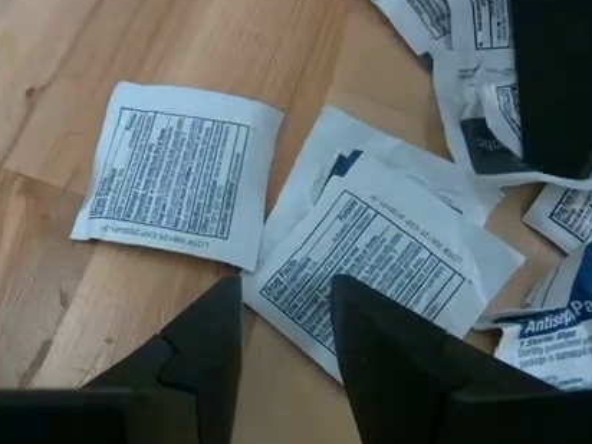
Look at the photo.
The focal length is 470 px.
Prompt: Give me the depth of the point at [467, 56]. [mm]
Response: 151 mm

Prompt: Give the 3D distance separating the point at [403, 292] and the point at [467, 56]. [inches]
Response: 3.3 in

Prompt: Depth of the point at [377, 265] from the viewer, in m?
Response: 0.116 m

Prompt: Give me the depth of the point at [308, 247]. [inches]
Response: 4.6 in

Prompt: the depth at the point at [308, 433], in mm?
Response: 106 mm

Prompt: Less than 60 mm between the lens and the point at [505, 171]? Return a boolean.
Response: False

